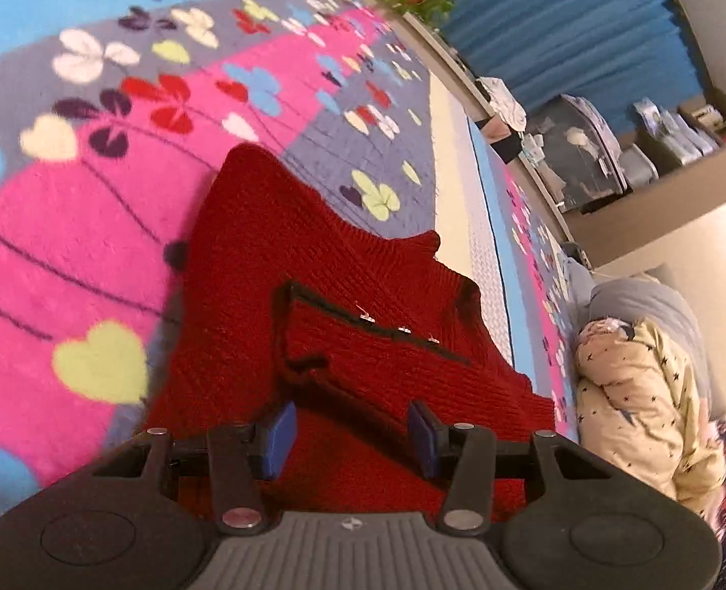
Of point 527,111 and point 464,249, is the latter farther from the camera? no
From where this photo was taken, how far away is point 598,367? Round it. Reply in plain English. 78 centimetres, roughly.
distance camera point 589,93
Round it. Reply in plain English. Maybe 193 centimetres.
